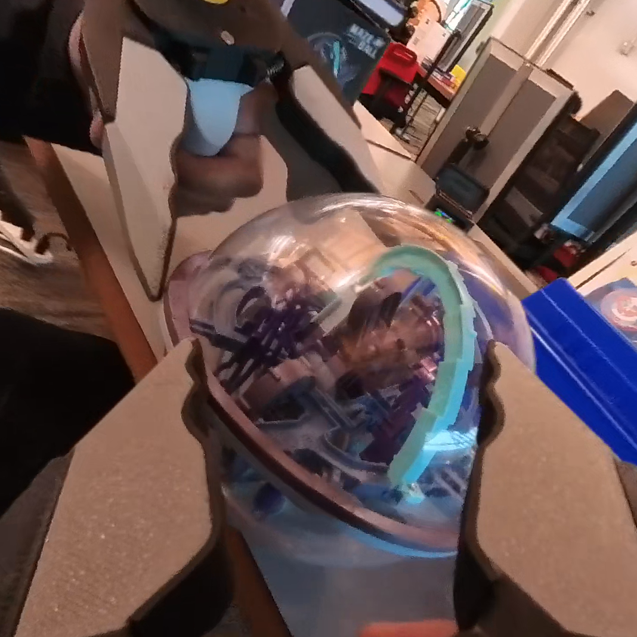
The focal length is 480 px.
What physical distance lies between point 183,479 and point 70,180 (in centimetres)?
34.0

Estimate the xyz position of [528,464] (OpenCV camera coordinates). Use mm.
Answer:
(39, 27, 83)

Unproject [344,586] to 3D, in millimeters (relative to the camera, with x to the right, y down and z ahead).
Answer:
(13, 134, 223)

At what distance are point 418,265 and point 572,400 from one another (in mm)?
212

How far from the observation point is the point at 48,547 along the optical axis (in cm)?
7.0

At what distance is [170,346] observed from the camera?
0.16 m

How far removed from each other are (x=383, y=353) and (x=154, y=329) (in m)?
0.19

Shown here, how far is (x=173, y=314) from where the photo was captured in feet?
0.52

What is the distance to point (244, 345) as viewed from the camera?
15.1cm

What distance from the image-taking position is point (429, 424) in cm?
13.4

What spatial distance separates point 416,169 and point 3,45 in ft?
2.74

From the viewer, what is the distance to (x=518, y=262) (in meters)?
2.46

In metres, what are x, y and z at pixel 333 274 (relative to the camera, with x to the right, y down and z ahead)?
(0.006, -0.013, 0.162)

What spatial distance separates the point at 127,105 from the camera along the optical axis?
195 millimetres

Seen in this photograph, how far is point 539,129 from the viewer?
97.1 cm

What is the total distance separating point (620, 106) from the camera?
2953 mm
